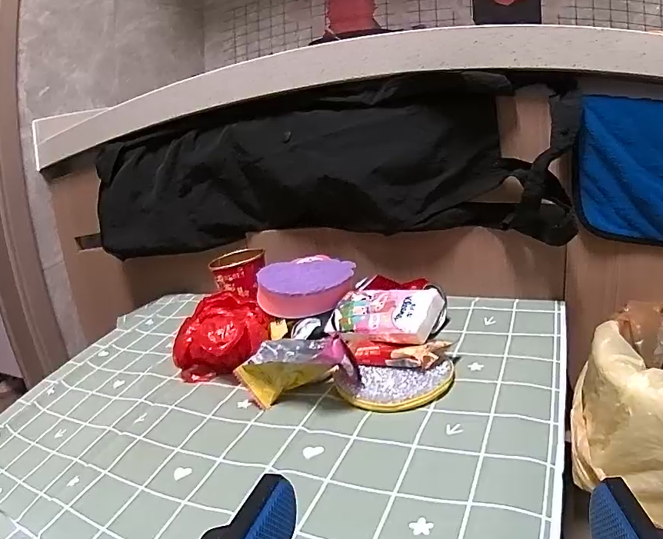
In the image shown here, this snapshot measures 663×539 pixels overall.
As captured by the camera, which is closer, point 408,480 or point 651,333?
point 408,480

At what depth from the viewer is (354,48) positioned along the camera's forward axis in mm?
523

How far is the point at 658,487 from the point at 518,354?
186 mm

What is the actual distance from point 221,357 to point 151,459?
0.123 m

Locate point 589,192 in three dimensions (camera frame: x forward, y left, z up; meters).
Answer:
(0.467, -0.280, 0.096)

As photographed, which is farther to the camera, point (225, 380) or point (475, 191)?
point (475, 191)

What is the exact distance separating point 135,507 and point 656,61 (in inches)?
24.92

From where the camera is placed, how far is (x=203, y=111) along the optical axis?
651 millimetres

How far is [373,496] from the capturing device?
27.7 centimetres

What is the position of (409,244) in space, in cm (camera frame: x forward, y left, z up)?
(58.9, -9.7, 3.2)

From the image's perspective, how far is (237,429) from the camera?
0.374m

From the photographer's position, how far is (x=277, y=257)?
680 mm

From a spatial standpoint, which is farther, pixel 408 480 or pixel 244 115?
pixel 244 115

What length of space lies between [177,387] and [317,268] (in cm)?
19.4

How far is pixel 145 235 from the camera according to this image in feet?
2.340

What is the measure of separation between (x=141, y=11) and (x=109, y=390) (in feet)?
3.310

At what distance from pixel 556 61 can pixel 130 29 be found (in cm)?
102.7

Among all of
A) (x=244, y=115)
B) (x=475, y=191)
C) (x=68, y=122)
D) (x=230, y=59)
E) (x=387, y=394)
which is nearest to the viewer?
(x=387, y=394)

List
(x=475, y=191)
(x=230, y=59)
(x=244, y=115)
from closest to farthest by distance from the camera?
(x=475, y=191) < (x=244, y=115) < (x=230, y=59)

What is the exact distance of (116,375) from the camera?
511 mm

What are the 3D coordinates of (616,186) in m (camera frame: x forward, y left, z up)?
(0.451, -0.307, 0.105)

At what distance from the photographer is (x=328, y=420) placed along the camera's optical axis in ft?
1.194

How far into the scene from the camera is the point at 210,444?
0.357 meters
